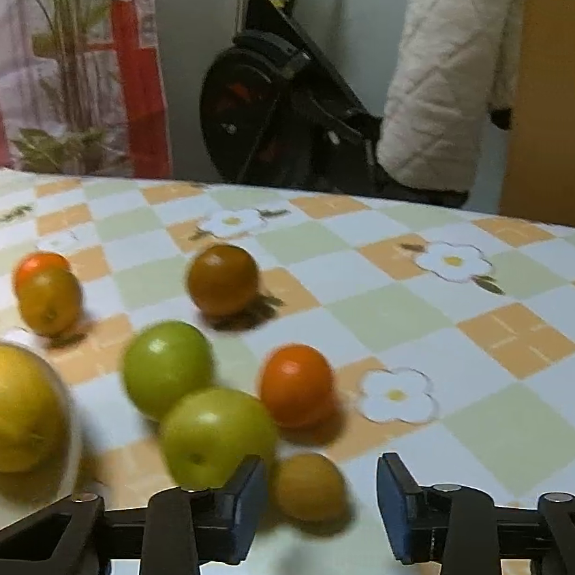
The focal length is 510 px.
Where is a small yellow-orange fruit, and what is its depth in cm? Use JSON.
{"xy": [308, 487], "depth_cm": 18.4}
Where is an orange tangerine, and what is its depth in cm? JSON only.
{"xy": [298, 385], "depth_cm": 21.8}
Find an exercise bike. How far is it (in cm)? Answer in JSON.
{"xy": [277, 88], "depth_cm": 109.8}
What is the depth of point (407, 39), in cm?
67.6
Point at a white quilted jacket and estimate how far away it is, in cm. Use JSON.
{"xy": [447, 61], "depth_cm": 61.9}
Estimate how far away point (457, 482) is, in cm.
21.0
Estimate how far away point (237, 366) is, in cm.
27.0
